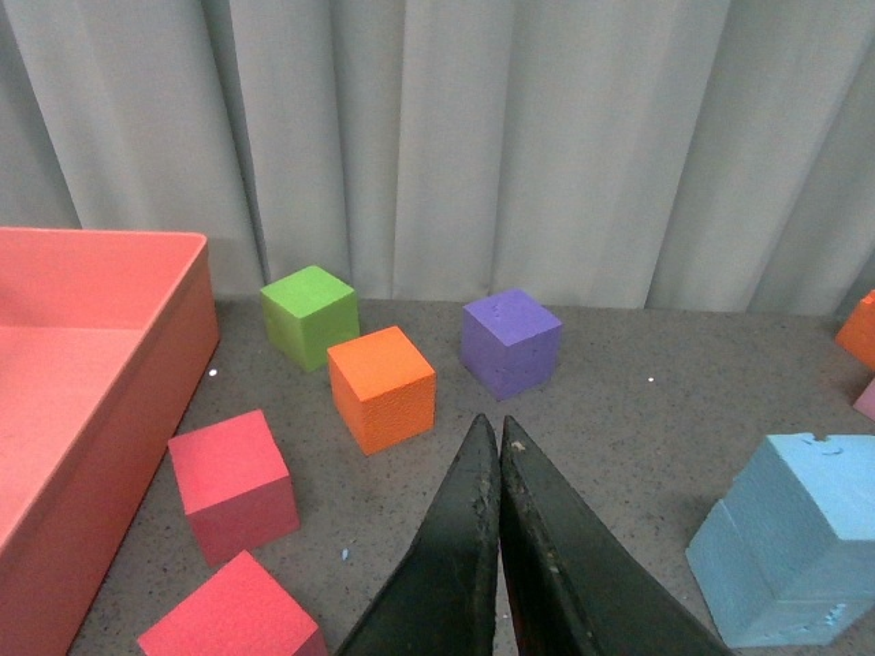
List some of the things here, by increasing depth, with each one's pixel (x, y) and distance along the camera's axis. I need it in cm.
1. pink cube: [241, 610], 25.6 cm
2. light blue cube: [788, 555], 26.7 cm
3. pink cube: [235, 485], 31.2 cm
4. orange cube: [383, 387], 38.4 cm
5. purple cube: [510, 342], 43.4 cm
6. green cube: [308, 312], 45.3 cm
7. pink cube: [864, 405], 47.5 cm
8. gray curtain: [699, 155], 50.5 cm
9. red plastic bin: [107, 338], 51.1 cm
10. orange cube: [857, 334], 53.9 cm

